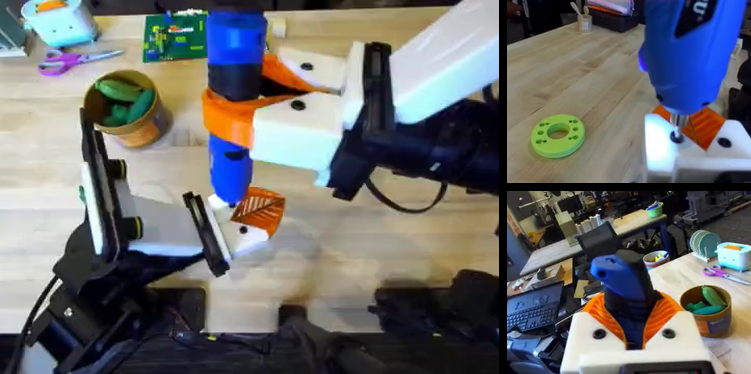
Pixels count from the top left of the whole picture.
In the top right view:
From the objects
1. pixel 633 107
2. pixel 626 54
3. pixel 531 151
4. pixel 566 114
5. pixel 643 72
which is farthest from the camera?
pixel 626 54

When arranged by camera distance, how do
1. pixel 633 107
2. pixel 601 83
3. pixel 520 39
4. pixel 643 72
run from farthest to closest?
pixel 520 39 > pixel 643 72 > pixel 601 83 > pixel 633 107

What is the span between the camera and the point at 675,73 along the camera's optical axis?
0.256ft

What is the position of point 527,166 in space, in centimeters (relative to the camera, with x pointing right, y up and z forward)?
(-15.5, -11.6, 28.9)

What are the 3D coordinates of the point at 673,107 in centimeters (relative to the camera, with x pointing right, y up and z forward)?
(2.2, -0.8, 8.9)

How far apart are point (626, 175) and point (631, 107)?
0.164 metres

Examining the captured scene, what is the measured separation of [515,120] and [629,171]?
237mm

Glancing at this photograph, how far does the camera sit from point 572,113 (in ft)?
1.278

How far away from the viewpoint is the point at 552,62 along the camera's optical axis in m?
0.550

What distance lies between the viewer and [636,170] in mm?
300

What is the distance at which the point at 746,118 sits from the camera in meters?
0.412

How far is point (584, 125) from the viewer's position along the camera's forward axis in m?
0.366

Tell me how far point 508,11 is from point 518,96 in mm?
1181

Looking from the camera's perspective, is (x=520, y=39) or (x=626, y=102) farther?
(x=520, y=39)

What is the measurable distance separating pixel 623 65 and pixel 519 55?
31.1cm

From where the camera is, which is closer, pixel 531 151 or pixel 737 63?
pixel 531 151

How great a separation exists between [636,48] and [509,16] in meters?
3.177

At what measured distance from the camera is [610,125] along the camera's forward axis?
37.2cm

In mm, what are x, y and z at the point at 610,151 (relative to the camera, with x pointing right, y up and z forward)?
(-32, -105, 324)

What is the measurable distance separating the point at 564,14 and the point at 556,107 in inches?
82.78

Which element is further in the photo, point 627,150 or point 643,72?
point 643,72

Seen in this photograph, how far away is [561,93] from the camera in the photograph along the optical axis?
1.444 feet

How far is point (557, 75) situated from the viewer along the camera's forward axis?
0.500m
